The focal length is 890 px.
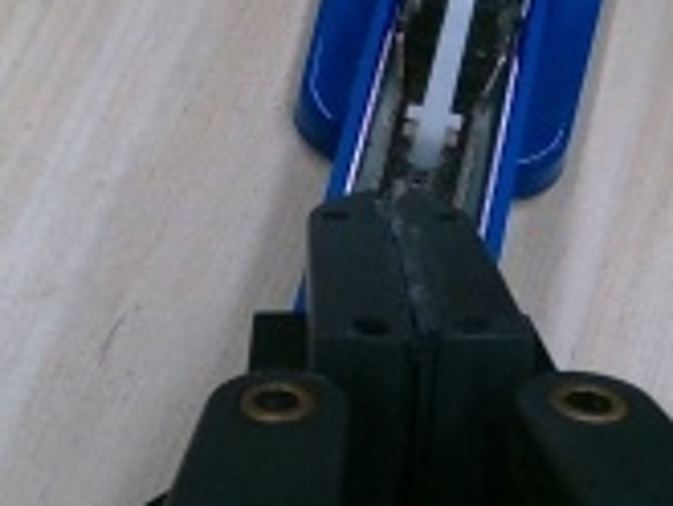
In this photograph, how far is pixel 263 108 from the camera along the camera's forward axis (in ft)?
0.546

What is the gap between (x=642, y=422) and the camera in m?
0.073

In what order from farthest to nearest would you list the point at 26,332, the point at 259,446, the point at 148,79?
the point at 148,79 > the point at 26,332 > the point at 259,446

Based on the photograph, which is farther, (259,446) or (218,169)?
(218,169)

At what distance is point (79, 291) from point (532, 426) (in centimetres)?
9.9

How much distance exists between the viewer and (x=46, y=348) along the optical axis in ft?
0.481

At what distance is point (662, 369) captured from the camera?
0.488 ft

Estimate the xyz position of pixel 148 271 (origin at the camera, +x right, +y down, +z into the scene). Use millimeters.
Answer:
(-32, 3, 153)

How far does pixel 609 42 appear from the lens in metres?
0.175

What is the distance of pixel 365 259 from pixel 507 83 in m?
0.054

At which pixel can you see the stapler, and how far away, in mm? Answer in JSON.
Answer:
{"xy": [467, 6], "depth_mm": 138}

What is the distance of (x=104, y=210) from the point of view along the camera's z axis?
15.7 cm

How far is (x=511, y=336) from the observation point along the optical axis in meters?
0.081

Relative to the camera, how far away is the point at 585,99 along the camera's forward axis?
0.169 meters

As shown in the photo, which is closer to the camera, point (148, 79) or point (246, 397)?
point (246, 397)

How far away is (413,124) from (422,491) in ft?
0.170

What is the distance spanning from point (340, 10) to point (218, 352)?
0.218 ft

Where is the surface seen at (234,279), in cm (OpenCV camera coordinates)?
(-1.8, 0.5, 15.2)
